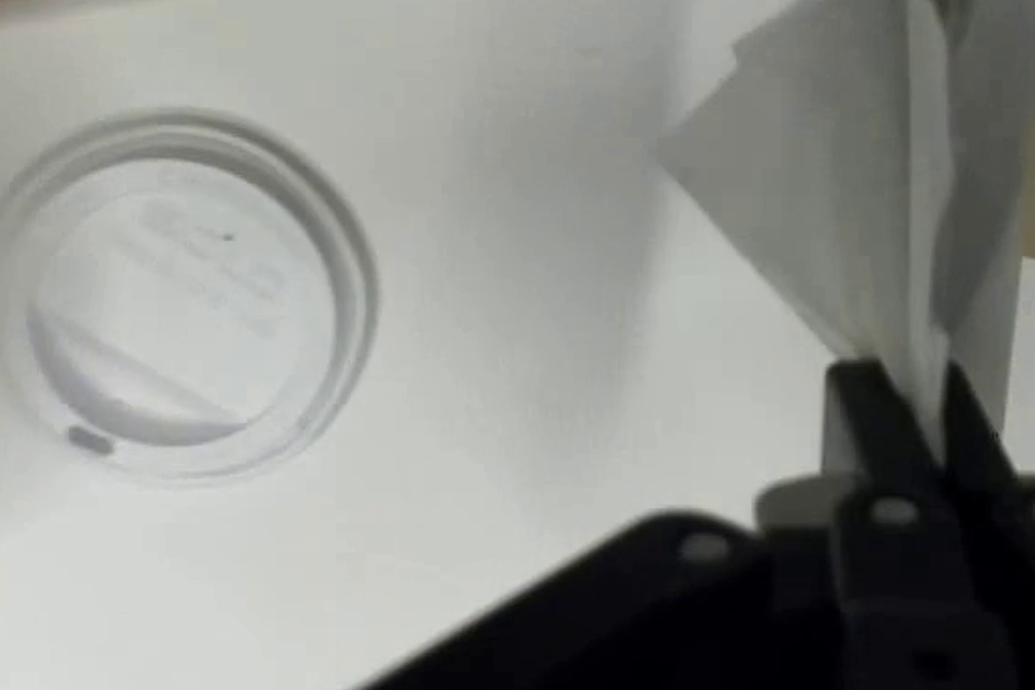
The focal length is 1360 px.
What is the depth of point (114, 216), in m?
0.309
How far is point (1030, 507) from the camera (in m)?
0.129
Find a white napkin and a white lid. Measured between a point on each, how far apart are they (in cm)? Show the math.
White napkin: at (850, 149), depth ≈ 16.6 cm
White lid: at (175, 242), depth ≈ 31.2 cm
Difference in the image plane ≈ 13.3 cm
Depth difference = 31.2 - 16.6 = 14.6 cm
Total distance = √(difference in the image plane² + depth difference²) = √(13.3² + 14.6²) = 19.7 cm
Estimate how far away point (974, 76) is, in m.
0.163
